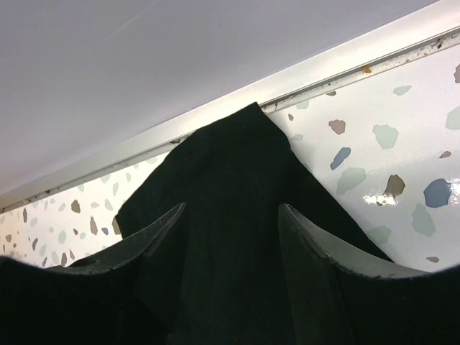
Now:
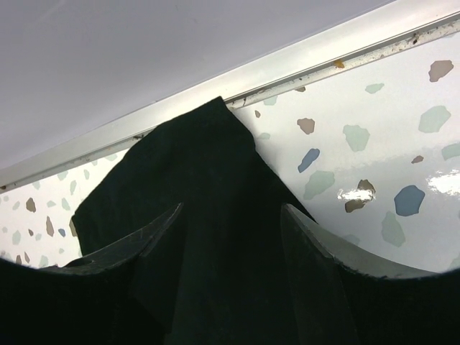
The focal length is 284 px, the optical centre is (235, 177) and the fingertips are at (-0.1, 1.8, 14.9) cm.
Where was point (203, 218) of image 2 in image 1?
[241, 213]
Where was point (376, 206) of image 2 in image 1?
[406, 199]
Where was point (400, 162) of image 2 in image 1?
[429, 158]
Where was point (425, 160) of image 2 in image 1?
[452, 155]
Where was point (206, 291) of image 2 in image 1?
[244, 282]
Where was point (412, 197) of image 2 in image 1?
[441, 189]
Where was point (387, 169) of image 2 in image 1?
[415, 165]
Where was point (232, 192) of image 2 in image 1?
[269, 189]
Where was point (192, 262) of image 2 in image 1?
[231, 255]
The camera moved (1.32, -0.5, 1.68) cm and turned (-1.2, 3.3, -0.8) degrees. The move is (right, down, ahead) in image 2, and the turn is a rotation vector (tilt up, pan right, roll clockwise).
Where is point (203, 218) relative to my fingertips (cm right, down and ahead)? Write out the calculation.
In image 1: (241, 213)
Lens distortion: small
Corrected for the turn = (241, 213) rotated by (1.2, -3.3, 0.8) degrees = (224, 207)
Disparity in x = 224 - 203 = 21 px
Pixels from centre = 224 - 235 = -11 px
Depth = (focal length * move right - pixels from centre * move ahead) / disparity = (284 * 1.32 - (-11) * 1.68) / 21 = (374.88 - (-18.48)) / 21 = 393.36 / 21 = 18.7 cm
Right of the camera = (x - centre x) * depth / focal length = (203 - 235) * 18.7 / 284 = -2.1 cm
Down from the camera = (y - centre y) * depth / focal length = (218 - 177) * 18.7 / 284 = 2.7 cm
From the fingertips = (right, down, depth) - fingertips = (-2.1, 2.7, 18.7) - (-0.1, 1.8, 14.9) = (-2.0, 0.9, 3.8) cm
Would closing now pinch that exact spot? no
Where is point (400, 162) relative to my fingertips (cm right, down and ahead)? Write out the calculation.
In image 1: (429, 158)
Lens distortion: small
Corrected for the turn = (429, 158) rotated by (1.2, -3.3, 0.8) degrees = (406, 155)
Disparity in y = 155 - 162 = -7 px, too small to triangulate
Estimated depth ≈ 14.0 cm
Right of the camera = (x - centre x) * depth / focal length = (400 - 235) * 14.0 / 284 = 8.1 cm
Down from the camera = (y - centre y) * depth / focal length = (162 - 177) * 14.0 / 284 = -0.7 cm
From the fingertips = (right, down, depth) - fingertips = (8.1, -0.7, 14.0) - (-0.1, 1.8, 14.9) = (8.2, -2.5, -0.9) cm
Would closing now pinch that exact spot? no
